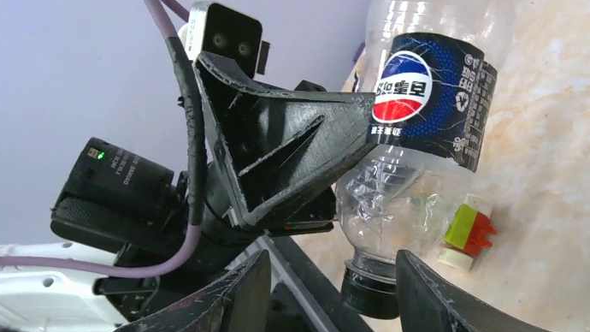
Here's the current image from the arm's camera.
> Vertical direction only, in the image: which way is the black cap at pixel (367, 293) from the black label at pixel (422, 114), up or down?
down
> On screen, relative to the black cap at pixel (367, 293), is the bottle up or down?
up
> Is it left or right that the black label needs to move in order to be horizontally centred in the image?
left
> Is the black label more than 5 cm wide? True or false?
False
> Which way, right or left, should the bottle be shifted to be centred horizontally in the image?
left
